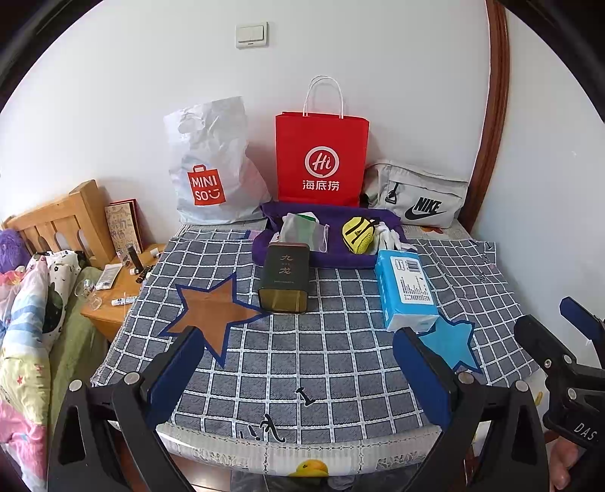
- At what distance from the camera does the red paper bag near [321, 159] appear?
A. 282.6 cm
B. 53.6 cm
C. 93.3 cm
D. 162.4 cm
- B
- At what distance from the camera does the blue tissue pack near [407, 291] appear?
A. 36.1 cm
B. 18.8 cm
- A
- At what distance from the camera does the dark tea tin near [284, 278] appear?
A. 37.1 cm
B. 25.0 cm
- A
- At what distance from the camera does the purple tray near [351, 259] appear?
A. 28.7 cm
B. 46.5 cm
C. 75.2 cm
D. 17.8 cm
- B
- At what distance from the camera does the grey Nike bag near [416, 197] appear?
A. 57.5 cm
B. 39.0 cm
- A
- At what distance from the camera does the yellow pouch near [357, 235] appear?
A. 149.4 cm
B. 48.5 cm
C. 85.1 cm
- B
